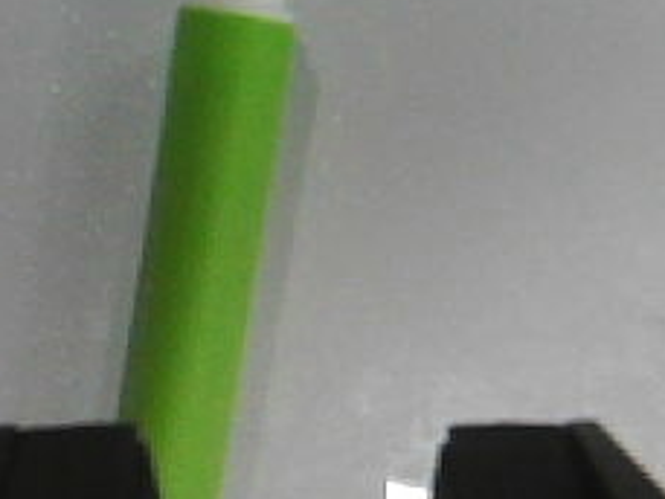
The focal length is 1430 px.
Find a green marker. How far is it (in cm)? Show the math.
Location: (233, 39)
Edges: (133, 325), (245, 343)
Size in the image = sqrt((245 - 133)^2 + (343 - 325)^2) = 113 px
Physical size: about 1.6 cm
Distance = focal length * physical size / size in the image = 1430 * 1.6 / 113 = 20.2 cm
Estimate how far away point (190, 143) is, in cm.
18.9
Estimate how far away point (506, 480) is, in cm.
10.6
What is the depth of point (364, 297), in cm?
20.2
